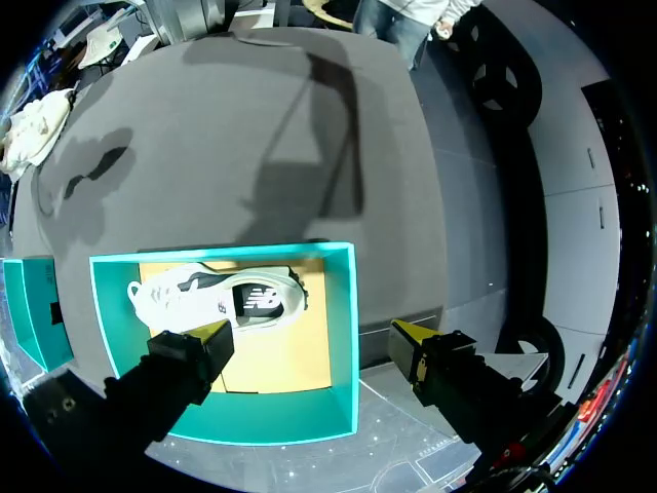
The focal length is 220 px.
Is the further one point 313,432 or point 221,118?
point 221,118

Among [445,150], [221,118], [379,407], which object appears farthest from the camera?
[445,150]

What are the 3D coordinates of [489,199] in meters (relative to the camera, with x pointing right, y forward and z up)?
(1.467, 1.451, 0.400)

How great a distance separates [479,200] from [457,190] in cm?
29.5

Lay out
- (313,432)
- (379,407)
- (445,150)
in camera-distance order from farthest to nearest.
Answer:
(445,150), (379,407), (313,432)

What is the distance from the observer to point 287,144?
1.218ft

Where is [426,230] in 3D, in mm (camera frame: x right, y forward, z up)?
(225, 426, 32)

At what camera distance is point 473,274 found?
54.99 inches

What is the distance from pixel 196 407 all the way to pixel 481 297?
1.959 m

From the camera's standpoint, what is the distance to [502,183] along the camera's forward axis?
1.509 m

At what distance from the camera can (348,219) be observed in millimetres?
390

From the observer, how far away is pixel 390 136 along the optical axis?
41.4cm

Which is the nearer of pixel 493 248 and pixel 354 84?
pixel 354 84

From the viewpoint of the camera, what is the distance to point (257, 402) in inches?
12.40

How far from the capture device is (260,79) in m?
0.359

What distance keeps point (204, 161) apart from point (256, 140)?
4.12 inches

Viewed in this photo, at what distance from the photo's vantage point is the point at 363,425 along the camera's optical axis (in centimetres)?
38.7

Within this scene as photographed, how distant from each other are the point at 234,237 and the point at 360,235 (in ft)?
0.737

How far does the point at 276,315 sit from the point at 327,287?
97 mm

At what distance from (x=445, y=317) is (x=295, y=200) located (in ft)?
1.399

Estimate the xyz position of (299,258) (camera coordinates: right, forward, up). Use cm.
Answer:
(-3.6, 35.4, -2.1)

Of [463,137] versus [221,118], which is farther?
[463,137]

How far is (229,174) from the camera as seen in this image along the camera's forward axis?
1.148 feet
